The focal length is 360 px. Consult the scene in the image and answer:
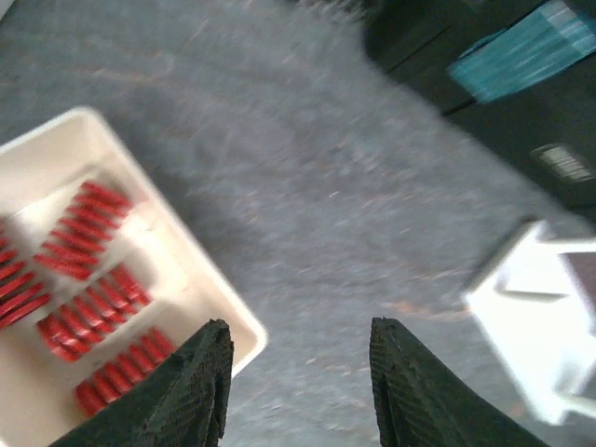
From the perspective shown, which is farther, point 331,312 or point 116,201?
point 331,312

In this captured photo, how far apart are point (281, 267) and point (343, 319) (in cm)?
6.6

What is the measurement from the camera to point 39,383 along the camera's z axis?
0.663ft

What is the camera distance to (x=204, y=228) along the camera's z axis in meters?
0.26

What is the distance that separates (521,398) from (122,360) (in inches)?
14.19

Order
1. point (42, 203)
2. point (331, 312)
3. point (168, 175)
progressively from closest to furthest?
point (42, 203) < point (168, 175) < point (331, 312)

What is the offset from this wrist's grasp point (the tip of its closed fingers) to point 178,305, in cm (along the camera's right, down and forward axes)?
(-8.4, 1.8, 14.4)

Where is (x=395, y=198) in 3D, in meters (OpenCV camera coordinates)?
(0.081, -0.025, 0.321)

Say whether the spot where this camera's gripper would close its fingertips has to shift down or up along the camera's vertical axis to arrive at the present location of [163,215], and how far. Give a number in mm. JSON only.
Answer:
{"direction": "up", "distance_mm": 40}

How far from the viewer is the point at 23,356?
20.2 centimetres

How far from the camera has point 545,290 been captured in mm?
360

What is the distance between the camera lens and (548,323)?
35.6 cm

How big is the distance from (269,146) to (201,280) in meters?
0.12

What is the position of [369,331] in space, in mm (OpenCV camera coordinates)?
(53, 84, 295)

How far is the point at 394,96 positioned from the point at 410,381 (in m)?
0.31

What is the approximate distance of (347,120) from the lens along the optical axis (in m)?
0.31

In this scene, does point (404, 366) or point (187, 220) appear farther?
point (187, 220)

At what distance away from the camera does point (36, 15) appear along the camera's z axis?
0.23 meters

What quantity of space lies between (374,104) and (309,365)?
0.23 m

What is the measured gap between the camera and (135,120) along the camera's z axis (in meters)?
0.24

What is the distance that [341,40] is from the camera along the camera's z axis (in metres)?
0.32

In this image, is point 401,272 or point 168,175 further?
point 401,272

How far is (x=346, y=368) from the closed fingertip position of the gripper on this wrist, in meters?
0.21

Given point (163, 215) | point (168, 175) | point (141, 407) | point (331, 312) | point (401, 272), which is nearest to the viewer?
point (141, 407)

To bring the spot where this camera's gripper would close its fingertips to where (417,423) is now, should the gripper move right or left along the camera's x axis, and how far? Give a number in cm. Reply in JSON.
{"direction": "right", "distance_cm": 1.8}

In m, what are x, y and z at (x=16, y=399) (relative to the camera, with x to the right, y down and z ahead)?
(-0.147, 0.088, 0.184)

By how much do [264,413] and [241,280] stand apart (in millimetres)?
95
